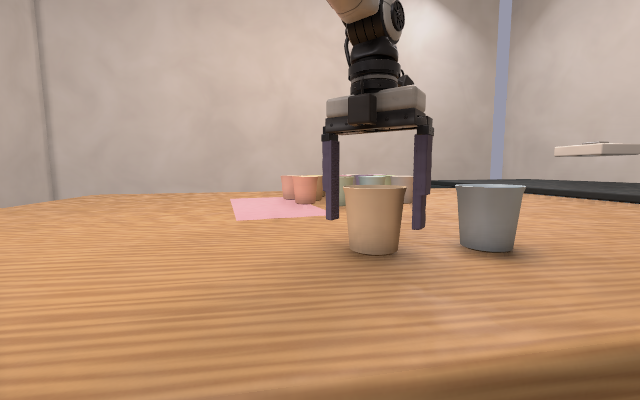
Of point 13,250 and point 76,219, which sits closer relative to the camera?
point 13,250

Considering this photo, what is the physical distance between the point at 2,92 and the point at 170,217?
1.800 meters

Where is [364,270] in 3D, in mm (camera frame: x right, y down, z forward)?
(50, 78, 327)

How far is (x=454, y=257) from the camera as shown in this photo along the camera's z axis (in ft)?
1.225

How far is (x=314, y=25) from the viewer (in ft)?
7.206

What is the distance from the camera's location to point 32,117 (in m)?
1.837

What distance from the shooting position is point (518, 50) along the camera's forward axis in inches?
95.13

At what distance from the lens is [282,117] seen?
2222mm

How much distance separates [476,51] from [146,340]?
117.35 inches

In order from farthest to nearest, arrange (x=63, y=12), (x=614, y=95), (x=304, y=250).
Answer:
1. (x=63, y=12)
2. (x=614, y=95)
3. (x=304, y=250)

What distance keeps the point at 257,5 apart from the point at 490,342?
249.3cm

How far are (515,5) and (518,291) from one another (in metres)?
3.101

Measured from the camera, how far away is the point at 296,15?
85.28 inches

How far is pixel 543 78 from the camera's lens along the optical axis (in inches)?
86.88

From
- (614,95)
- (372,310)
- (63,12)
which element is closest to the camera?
(372,310)

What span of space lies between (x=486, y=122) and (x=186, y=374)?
2.914 metres

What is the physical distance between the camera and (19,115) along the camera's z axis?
174.0cm

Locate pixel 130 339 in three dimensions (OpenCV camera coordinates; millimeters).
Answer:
(-126, 93, 196)

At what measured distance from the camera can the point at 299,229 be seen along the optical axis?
1.813 ft

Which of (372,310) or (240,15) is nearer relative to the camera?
(372,310)

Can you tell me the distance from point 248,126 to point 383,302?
211.8 centimetres

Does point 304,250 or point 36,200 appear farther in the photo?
point 36,200

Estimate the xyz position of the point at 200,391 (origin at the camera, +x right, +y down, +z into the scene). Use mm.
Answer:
(-61, 98, 151)
